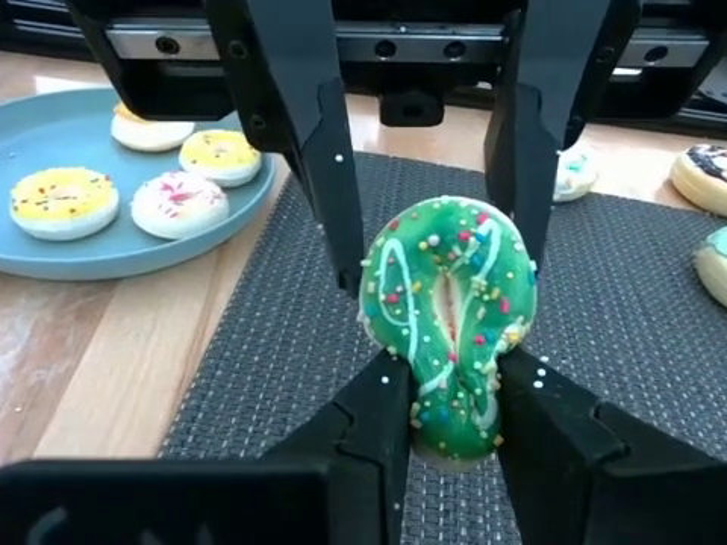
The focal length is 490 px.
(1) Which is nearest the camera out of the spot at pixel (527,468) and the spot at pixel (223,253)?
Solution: spot at pixel (527,468)
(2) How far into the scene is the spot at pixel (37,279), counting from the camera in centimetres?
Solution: 24.4
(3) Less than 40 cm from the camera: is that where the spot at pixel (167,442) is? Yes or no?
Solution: Yes.
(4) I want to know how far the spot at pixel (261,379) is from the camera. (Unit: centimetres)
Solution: 21.4
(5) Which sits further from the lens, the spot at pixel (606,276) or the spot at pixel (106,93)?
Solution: spot at pixel (106,93)
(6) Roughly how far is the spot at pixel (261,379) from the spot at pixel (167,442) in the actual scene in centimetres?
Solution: 4.3
